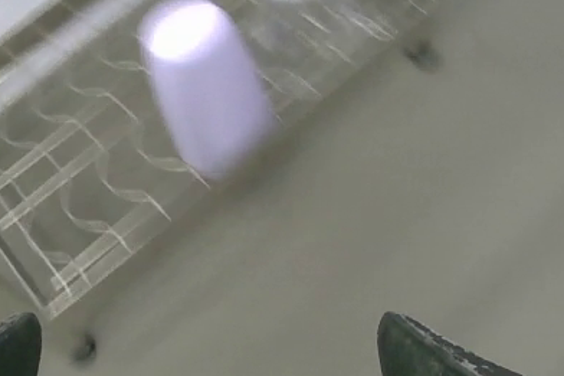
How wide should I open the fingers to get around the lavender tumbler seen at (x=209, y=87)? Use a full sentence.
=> Measured across, the lavender tumbler seen at (x=209, y=87) comes to 71 millimetres.
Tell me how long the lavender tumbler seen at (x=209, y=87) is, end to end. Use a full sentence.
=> From one end to the other, the lavender tumbler seen at (x=209, y=87) is roughly 116 millimetres.
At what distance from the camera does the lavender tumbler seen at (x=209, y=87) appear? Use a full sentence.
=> Measured from the camera, the lavender tumbler seen at (x=209, y=87) is 362 millimetres away.
